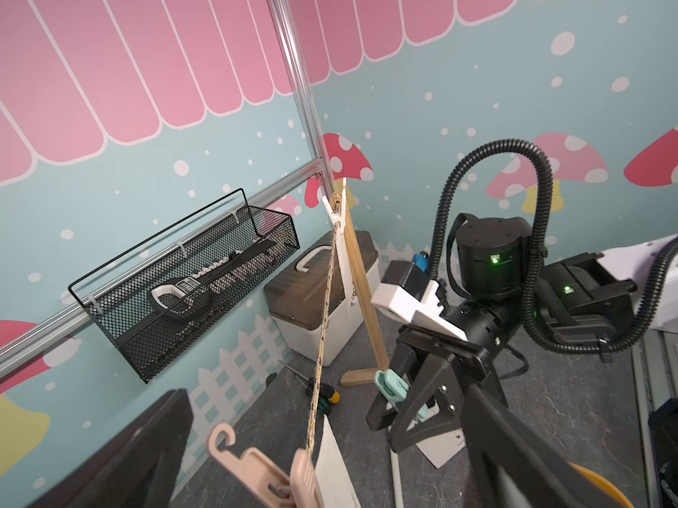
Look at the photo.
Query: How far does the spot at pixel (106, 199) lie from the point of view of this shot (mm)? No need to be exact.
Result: 493
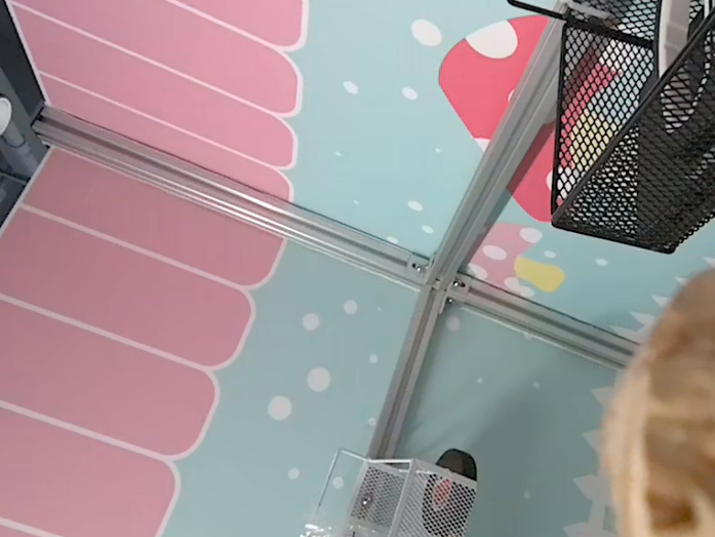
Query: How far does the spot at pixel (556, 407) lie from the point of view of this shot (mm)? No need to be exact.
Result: 928
